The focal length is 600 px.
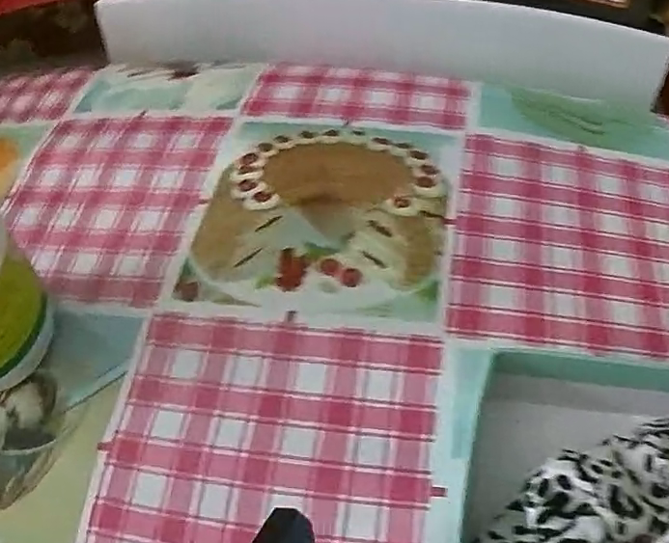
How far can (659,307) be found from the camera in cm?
22.6

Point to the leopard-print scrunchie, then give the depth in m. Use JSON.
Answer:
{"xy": [592, 531], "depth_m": 0.128}

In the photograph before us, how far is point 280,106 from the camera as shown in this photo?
319 mm

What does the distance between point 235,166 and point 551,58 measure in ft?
0.681

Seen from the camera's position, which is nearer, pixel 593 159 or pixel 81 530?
pixel 81 530

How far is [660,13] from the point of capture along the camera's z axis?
1.074 ft

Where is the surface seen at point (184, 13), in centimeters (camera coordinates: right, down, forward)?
(-11.4, -18.2, 38.4)

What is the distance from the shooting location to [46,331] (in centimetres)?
23.6

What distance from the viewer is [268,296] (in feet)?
0.802

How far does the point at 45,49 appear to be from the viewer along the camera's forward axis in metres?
0.566

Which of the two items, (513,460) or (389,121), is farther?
(389,121)

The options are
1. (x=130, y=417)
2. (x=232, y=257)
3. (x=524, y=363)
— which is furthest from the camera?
(x=232, y=257)

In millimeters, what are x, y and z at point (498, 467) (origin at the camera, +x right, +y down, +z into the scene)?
(54, 66, 186)

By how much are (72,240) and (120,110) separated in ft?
0.316

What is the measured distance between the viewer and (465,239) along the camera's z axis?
10.08 inches

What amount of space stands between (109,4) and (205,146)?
192mm

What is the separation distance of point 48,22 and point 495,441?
23.76 inches

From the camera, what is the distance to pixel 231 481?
0.196 m
